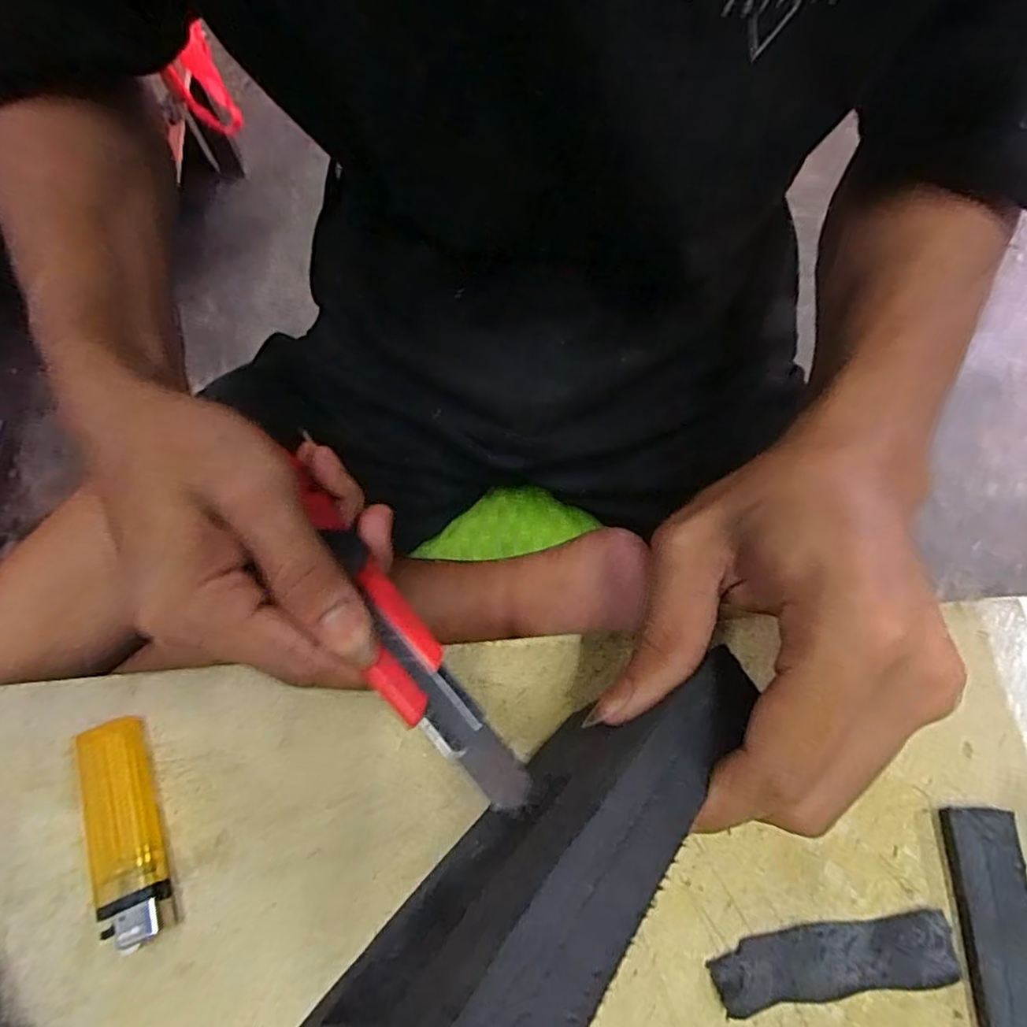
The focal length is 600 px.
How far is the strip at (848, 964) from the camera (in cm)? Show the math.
Endpoints: (711, 981), (953, 943)
Real span ≈ 8.6 cm
Apparent span = √((953 - 711)² + (981 - 943)²) = 245 px
Depth = focal length · real span / apparent span = 600 · 8.6 / 245 = 21.1 cm
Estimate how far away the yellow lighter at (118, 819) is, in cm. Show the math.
Endpoints: (107, 721), (140, 945)
Real span ≈ 8.8 cm
Apparent span = √((140 - 107)² + (945 - 721)²) = 226 px
Depth = focal length · real span / apparent span = 600 · 8.8 / 226 = 23.4 cm
